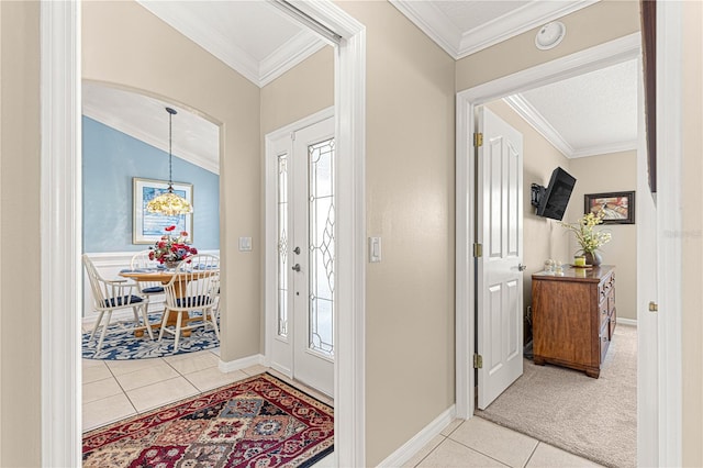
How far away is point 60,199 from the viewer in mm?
752

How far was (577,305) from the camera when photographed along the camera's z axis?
2.95 metres

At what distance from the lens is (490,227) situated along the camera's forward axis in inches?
94.3

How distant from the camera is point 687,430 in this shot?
1.52ft

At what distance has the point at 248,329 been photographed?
10.3 ft

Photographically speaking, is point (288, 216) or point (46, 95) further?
point (288, 216)

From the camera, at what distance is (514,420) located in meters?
2.18

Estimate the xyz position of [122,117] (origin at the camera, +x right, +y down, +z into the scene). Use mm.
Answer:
(-3452, -1763, 4914)

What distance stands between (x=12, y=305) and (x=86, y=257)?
11.5 feet

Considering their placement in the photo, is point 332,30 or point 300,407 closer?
point 332,30

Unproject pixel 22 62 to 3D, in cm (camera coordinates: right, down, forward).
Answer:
(-71, -37, 70)

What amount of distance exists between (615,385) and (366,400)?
8.07ft

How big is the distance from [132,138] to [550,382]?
21.3ft

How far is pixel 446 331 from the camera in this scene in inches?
86.4

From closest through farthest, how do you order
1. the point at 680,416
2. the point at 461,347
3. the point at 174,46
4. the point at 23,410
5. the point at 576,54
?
the point at 680,416 < the point at 23,410 < the point at 576,54 < the point at 461,347 < the point at 174,46

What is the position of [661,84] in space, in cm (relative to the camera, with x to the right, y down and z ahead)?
(46, -22, 48)

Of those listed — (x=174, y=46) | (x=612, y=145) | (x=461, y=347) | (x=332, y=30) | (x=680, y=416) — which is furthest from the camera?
(x=612, y=145)

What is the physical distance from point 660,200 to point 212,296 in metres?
4.02

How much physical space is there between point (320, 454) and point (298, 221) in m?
1.70

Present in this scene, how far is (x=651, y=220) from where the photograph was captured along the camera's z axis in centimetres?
152

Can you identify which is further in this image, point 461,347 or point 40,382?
point 461,347

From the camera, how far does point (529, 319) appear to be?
142 inches

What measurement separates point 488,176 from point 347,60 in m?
1.36
